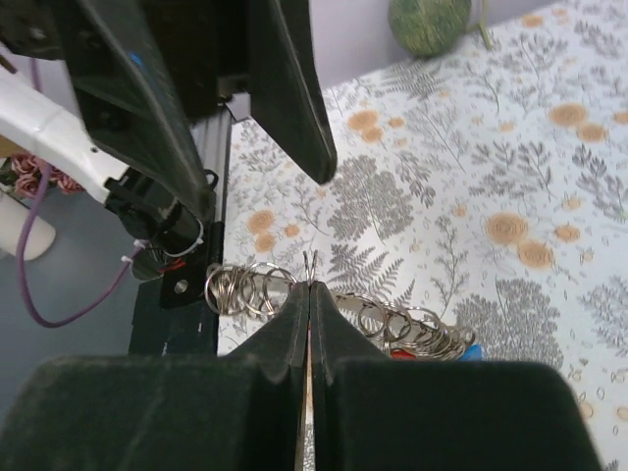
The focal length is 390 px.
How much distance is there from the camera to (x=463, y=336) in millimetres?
351

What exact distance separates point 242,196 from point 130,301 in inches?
8.44

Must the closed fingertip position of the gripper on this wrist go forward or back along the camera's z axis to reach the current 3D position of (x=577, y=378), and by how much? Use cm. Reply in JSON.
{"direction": "forward", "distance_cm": 15.5}

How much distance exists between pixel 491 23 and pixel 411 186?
1.250ft

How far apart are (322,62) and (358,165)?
27.7 centimetres

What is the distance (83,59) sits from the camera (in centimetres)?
14.0

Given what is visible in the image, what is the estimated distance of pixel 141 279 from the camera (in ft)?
1.796

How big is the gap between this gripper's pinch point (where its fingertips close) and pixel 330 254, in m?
0.310

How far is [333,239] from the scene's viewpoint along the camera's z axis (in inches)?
18.46

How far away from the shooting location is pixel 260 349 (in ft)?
0.269

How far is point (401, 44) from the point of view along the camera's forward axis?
0.593 meters

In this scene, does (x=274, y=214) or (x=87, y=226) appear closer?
(x=274, y=214)

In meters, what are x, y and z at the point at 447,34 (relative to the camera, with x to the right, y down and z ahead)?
(0.195, -0.300, 0.559)

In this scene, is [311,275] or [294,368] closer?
[294,368]

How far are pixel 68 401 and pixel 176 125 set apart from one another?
10.2cm

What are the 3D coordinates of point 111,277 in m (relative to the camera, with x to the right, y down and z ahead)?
(-0.305, 0.056, 0.576)

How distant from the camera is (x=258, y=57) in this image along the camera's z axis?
16.2 cm

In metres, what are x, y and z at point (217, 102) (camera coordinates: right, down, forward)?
(-0.047, -0.066, 0.184)

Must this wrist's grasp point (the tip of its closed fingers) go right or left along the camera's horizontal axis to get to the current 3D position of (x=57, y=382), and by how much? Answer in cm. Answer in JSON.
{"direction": "left", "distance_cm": 2.1}

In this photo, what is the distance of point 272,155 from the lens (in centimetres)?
61.0

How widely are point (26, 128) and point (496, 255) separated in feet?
1.609

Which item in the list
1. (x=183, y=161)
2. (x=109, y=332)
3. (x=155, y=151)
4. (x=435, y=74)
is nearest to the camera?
(x=183, y=161)

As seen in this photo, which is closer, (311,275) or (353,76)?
(311,275)

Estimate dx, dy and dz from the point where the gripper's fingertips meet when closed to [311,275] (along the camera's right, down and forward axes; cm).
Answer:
(-0.2, 2.0, 27.3)

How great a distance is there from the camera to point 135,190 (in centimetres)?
43.0

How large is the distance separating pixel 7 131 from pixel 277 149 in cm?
34.1

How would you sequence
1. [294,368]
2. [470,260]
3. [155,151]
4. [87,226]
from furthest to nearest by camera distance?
[87,226], [470,260], [155,151], [294,368]
